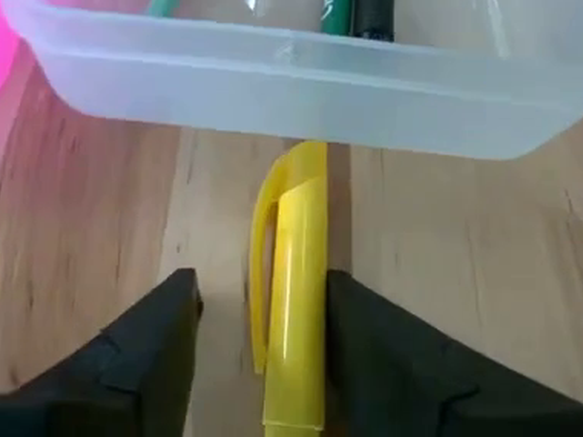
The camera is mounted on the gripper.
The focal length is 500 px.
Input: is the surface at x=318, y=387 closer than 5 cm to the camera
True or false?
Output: false
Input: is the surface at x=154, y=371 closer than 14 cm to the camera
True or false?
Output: true
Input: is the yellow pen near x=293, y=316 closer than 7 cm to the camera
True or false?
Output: false
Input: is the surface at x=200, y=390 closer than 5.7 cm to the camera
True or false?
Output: false
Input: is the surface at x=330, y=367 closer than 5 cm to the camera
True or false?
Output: false
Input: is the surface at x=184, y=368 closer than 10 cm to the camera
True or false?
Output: true
